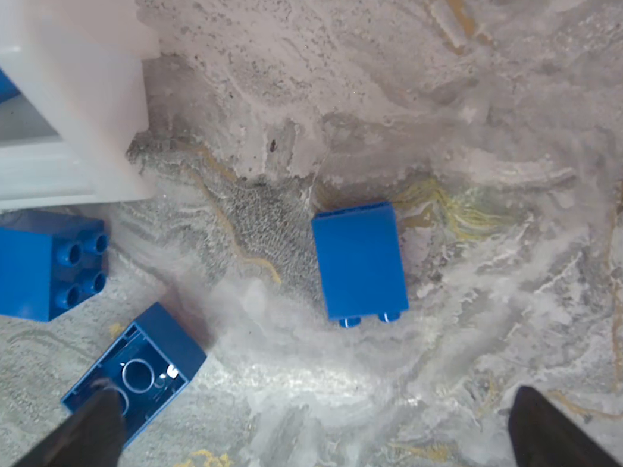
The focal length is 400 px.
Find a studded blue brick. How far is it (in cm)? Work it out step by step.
Pixel: (357, 261)
Edge pixels: (351, 207), (368, 317)
Size in the image = √((368 - 351)² + (317 - 207)²) = 111 px
Actual size ≈ 4.0 cm
Depth = focal length · actual size / size in the image = 400 · 4.0 / 111 = 14.4 cm
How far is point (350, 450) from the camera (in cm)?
17.6
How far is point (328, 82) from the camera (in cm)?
16.3
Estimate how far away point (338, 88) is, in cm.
16.3
